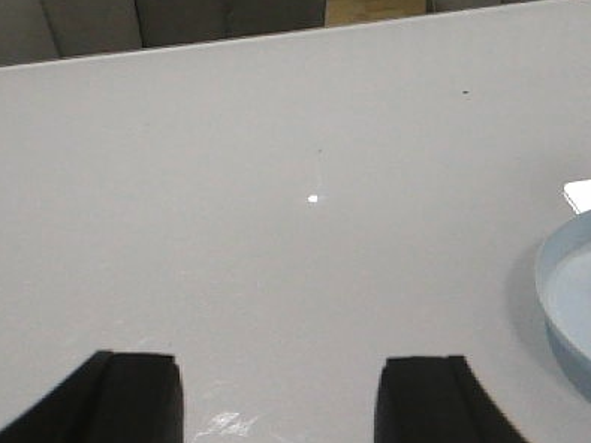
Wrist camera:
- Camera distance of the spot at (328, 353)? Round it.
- ~45 centimeters
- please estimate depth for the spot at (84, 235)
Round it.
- ~56 centimeters
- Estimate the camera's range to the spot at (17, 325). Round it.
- ~49 centimeters
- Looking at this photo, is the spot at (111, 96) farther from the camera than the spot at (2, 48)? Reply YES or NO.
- NO
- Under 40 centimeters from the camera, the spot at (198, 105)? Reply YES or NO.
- NO
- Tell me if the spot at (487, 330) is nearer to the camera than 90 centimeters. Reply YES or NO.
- YES
